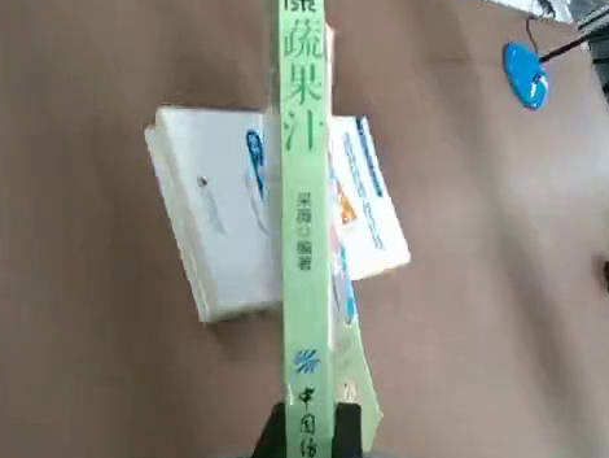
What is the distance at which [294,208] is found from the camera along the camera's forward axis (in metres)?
0.118

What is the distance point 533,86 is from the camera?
98.8cm

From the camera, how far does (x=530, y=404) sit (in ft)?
2.266

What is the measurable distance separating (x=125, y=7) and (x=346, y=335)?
40.8cm

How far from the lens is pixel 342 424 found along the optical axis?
130 mm

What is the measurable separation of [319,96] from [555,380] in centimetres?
79.4

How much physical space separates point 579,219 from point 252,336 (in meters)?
0.817

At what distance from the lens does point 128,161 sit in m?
0.435

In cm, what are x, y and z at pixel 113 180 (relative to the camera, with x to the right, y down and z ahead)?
(-15.3, -3.8, 42.2)

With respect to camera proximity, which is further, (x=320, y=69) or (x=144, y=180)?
(x=144, y=180)

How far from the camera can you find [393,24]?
755 mm

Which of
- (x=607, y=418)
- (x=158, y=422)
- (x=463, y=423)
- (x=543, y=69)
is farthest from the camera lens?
(x=543, y=69)

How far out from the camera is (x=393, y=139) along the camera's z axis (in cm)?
67.0

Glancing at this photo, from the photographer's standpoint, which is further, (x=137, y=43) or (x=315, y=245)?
(x=137, y=43)

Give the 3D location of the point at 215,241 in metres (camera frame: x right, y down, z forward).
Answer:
(-0.070, 0.011, 0.410)

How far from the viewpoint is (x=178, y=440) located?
38.4 cm

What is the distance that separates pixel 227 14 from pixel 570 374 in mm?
737

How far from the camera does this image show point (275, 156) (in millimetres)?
119

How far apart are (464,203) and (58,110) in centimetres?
53.8

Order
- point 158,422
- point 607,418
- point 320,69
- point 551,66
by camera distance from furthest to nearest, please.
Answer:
point 551,66 → point 607,418 → point 158,422 → point 320,69

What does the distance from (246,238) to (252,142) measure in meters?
0.094

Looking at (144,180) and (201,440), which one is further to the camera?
(144,180)

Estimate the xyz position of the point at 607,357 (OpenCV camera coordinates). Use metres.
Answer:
(0.573, 0.242, 0.892)
